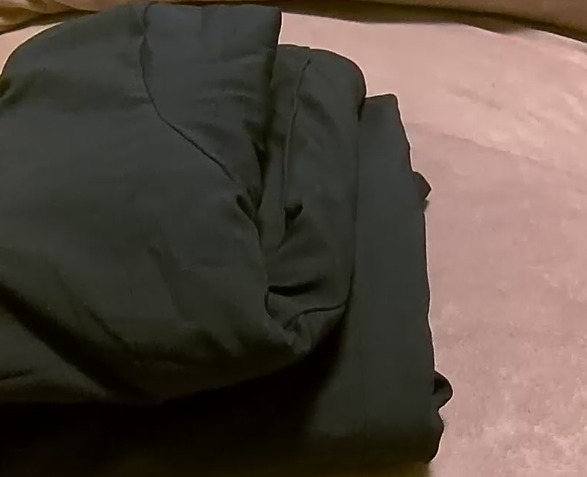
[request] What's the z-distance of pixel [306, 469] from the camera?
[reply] That's 0.217 metres.
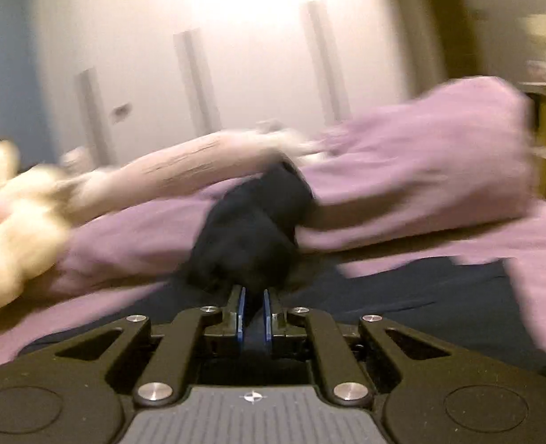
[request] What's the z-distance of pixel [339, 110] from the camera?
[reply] That's 1.940 metres.
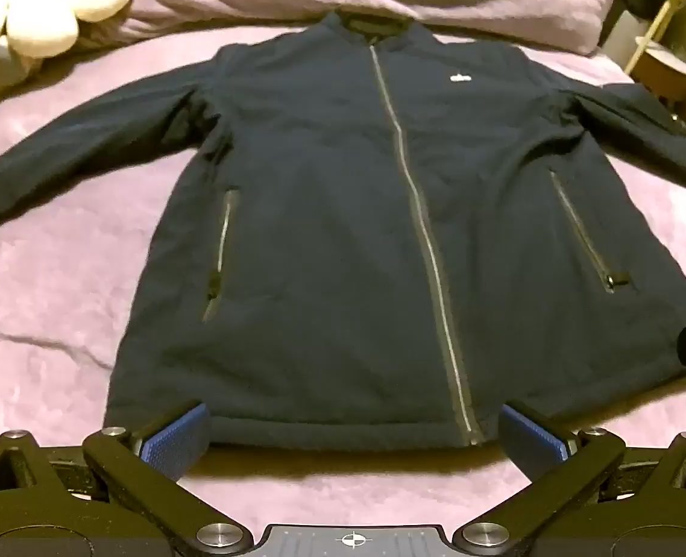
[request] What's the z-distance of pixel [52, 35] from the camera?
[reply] That's 0.590 metres.
